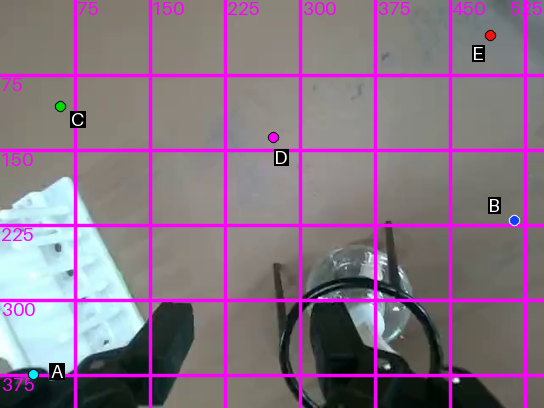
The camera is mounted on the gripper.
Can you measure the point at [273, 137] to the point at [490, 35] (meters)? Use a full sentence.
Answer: In the real scene, the point at [273, 137] and the point at [490, 35] are separated by 0.191 metres, point to point.
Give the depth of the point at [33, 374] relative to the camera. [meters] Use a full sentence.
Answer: From the viewpoint of this photo, the point at [33, 374] is 0.085 metres away.
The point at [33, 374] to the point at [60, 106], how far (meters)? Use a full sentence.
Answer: The distance separating the point at [33, 374] and the point at [60, 106] is roughly 0.326 metres.
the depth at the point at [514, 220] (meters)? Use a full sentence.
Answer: Seen from the camera, the point at [514, 220] lies at a depth of 0.263 metres.
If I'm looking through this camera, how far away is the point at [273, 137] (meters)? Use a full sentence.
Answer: The range from the camera to the point at [273, 137] is 0.294 metres.
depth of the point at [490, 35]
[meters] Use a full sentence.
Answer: The range from the camera to the point at [490, 35] is 0.259 metres.
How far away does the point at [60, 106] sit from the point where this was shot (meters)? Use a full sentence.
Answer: The point at [60, 106] sits 0.331 metres from the camera.
